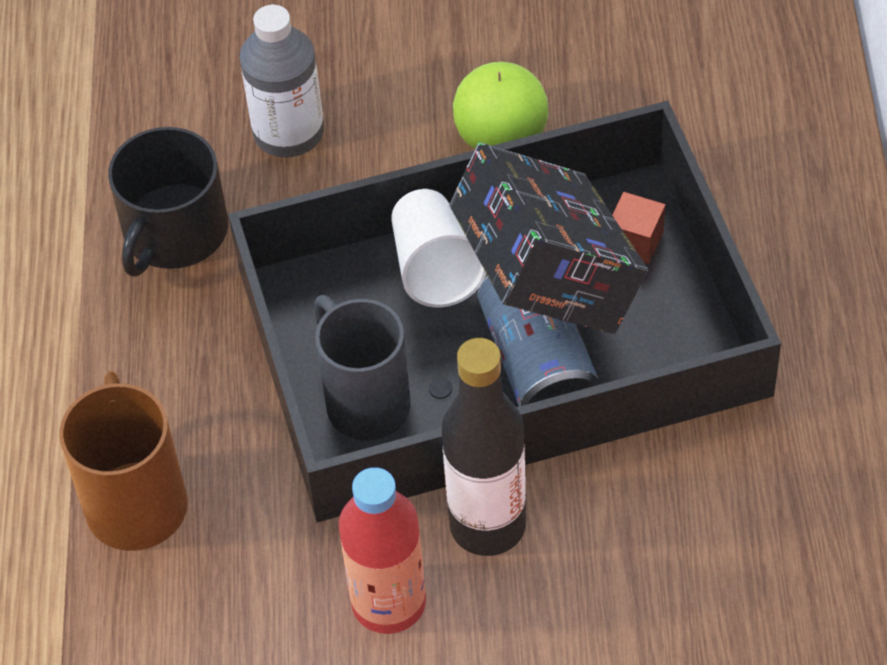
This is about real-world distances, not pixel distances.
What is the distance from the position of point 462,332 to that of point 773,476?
28.3cm

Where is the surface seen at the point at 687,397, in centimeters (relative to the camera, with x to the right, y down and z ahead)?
(19.2, 5.1, 182.9)

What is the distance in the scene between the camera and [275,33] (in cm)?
192.2

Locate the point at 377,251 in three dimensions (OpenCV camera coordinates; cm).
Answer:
(-5.6, -6.8, 196.2)

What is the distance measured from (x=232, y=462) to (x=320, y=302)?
147mm

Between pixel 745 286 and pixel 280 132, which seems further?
pixel 280 132

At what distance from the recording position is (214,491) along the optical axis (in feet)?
6.03

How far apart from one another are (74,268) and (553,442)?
54.02 inches

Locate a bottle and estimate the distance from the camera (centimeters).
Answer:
(382, 554), 166.2 centimeters

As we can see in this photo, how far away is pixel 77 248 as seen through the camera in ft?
10.10

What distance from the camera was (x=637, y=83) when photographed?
205.9cm

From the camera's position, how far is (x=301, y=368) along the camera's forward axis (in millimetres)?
1898

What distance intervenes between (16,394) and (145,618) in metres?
1.22

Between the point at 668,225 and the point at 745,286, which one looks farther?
the point at 668,225

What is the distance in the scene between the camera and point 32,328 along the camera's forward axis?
118.41 inches

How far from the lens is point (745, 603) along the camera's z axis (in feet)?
5.78

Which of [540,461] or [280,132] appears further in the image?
[280,132]

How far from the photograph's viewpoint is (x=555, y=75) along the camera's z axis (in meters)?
2.07
